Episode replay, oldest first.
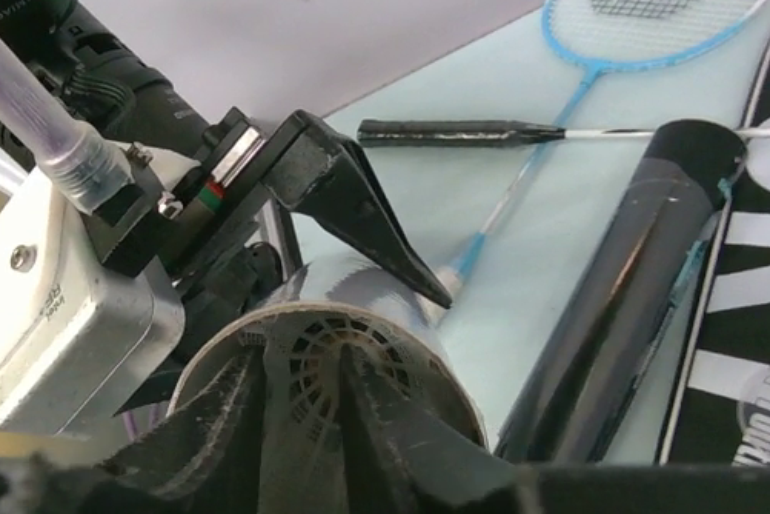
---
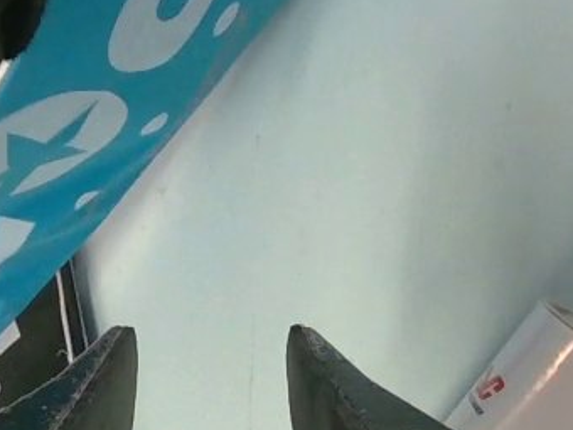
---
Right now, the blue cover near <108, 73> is 18.9cm from the gripper tips.
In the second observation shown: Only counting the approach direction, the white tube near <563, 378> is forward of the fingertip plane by 3.2cm.
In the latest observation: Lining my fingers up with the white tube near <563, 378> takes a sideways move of 12.2cm to the right.
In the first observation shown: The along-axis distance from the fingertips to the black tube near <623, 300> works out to 16.9cm.
